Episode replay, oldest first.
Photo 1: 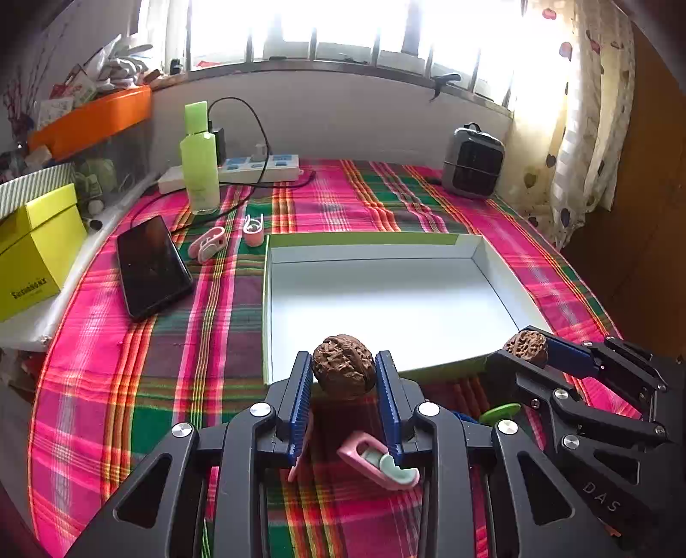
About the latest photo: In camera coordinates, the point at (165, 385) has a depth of 16 cm.
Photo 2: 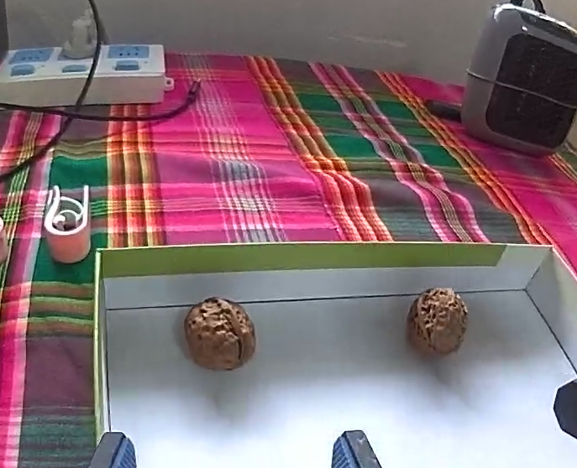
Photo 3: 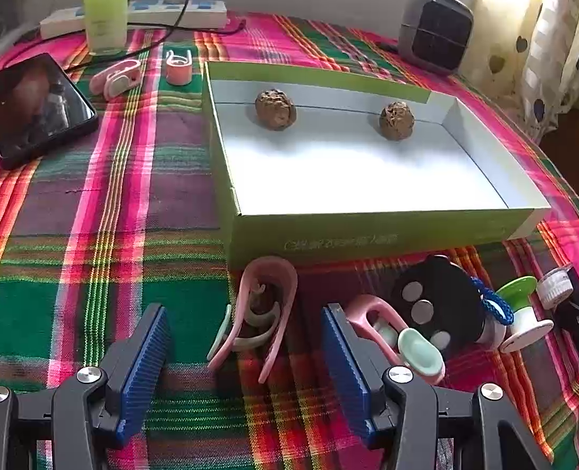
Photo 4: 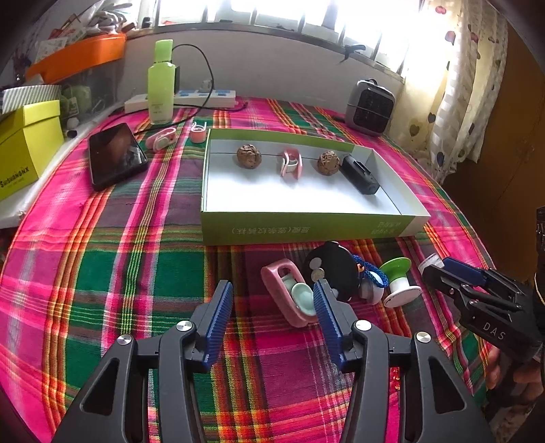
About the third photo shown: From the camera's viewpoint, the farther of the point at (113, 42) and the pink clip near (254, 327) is the point at (113, 42).
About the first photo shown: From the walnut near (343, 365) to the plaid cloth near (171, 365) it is 15 cm.
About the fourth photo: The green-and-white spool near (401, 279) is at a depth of 14 cm.
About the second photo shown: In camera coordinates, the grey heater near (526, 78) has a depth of 41 cm.
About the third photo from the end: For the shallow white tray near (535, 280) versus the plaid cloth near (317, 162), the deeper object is the plaid cloth.
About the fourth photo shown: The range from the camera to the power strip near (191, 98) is 36 cm.
